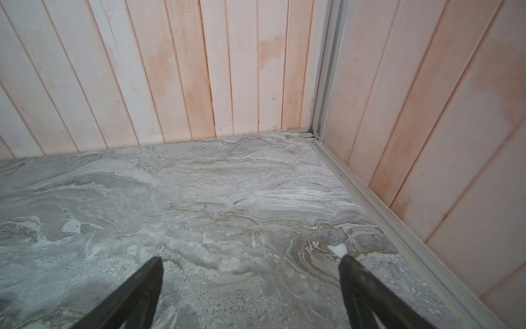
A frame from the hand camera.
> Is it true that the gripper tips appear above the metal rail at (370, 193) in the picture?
No
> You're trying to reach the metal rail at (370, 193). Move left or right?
Right
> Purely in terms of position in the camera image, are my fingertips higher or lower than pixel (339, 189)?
Lower
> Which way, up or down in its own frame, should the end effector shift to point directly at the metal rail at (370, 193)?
Down
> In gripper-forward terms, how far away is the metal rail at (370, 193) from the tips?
21.3 centimetres
